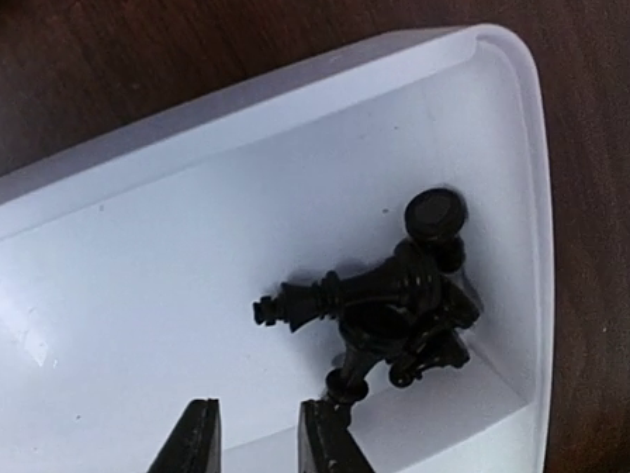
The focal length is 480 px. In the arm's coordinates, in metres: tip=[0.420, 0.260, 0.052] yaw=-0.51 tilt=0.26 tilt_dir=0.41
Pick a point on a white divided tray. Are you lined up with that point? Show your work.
White divided tray: pixel (6, 354)
Where the gripper would land: (240, 347)
Offset right in the picture: about -0.067 m
Offset up in the picture: about 0.000 m
Picture right, in the arm's axes = (cos(yaw), sin(yaw)) = (cos(-0.51), sin(-0.51)) = (0.873, -0.488)
Picture up, in the arm's axes = (-sin(yaw), cos(yaw)) = (0.488, 0.873)
Move = offset right * picture right + offset up * picture up = -0.067 * (0.873, -0.488) + 0.000 * (0.488, 0.873) = (-0.058, 0.033) m
Target = tip + move = (0.420, 0.260) + (-0.058, 0.033) = (0.362, 0.293) m
Length of the move = sqrt((-0.058)^2 + 0.033^2) = 0.067 m
Lined up (within 0.02 m)? 0.067 >= 0.02, so no
